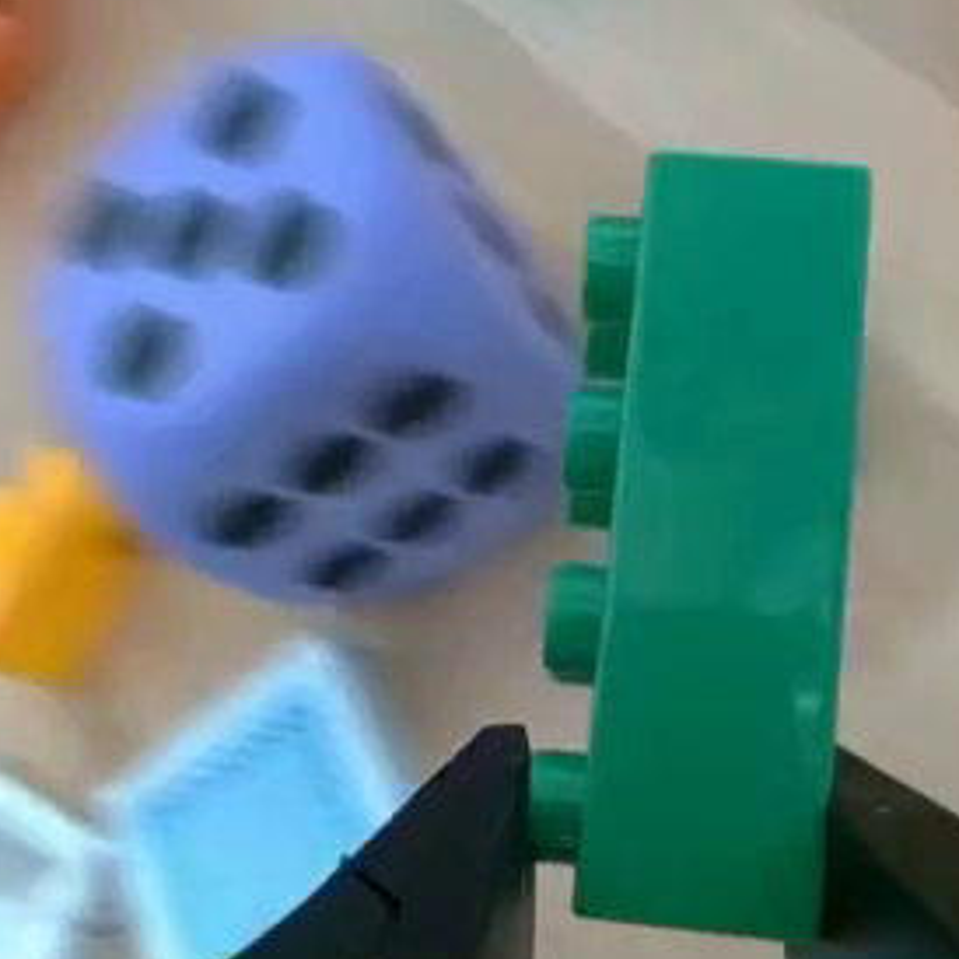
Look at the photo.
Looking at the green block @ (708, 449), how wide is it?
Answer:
0.7 inches.
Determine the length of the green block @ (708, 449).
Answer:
2.5 inches.
